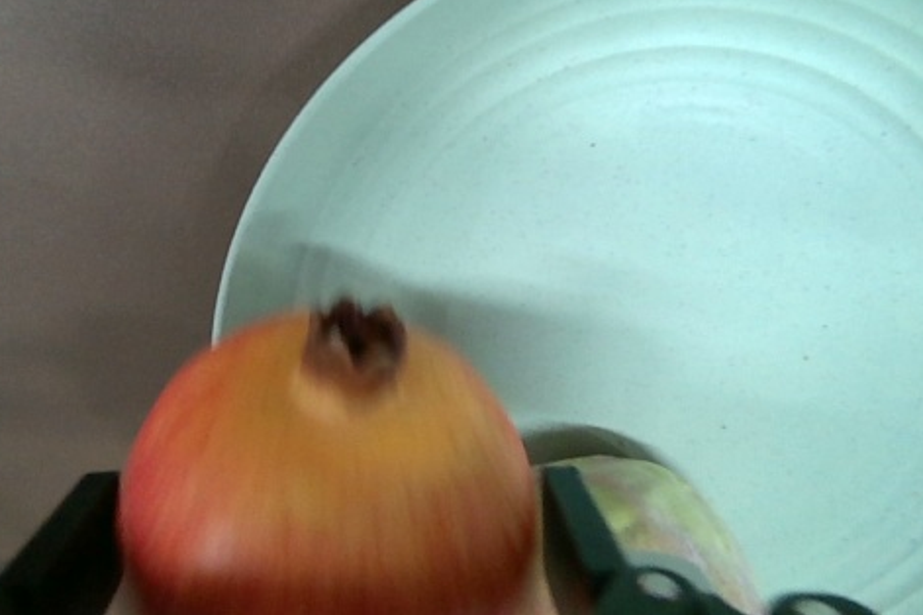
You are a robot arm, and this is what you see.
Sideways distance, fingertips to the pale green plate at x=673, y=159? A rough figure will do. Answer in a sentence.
The left/right gap between the gripper fingers and the pale green plate measures 79 mm right.

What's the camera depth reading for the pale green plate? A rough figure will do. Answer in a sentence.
From the lens, the pale green plate is about 178 mm away.

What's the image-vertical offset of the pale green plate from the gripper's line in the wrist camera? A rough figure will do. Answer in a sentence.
To bring the jaws onto the pale green plate vertically in the wrist view, the gripper should travel 70 mm up.

